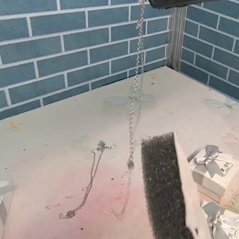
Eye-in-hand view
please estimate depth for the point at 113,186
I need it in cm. It's 45.0 centimeters away.
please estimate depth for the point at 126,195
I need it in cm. It's 43.4 centimeters away.
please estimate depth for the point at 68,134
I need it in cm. It's 55.9 centimeters away.
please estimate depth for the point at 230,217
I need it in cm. It's 36.3 centimeters away.
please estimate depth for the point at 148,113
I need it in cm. It's 61.5 centimeters away.
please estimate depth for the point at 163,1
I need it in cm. It's 18.7 centimeters away.
